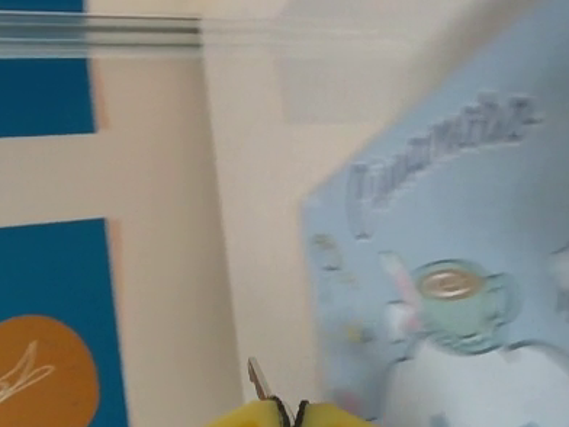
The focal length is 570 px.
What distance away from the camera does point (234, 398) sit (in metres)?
0.728

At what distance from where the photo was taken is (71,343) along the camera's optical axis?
67.9cm

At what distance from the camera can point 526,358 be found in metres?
0.220

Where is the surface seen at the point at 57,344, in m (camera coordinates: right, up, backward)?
(-0.270, -0.156, -0.673)

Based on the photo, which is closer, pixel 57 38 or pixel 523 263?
pixel 523 263

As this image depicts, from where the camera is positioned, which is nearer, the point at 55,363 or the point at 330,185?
the point at 330,185

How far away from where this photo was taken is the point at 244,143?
563 mm

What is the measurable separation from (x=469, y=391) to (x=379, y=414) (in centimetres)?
9.9

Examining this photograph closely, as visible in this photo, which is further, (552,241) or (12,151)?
(12,151)

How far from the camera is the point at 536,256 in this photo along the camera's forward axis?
0.693 ft

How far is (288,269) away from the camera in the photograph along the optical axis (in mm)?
474

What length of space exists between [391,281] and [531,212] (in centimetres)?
11.4

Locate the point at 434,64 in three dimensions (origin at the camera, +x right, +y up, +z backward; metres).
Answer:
(0.068, 0.068, -0.261)

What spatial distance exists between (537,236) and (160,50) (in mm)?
644

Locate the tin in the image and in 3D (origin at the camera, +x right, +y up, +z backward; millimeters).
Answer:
[552, 172], at (95, 15, -201)

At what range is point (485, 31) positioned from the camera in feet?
0.746

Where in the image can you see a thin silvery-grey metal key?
[259, 382]

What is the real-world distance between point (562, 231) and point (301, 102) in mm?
247

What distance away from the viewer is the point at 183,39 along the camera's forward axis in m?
0.757
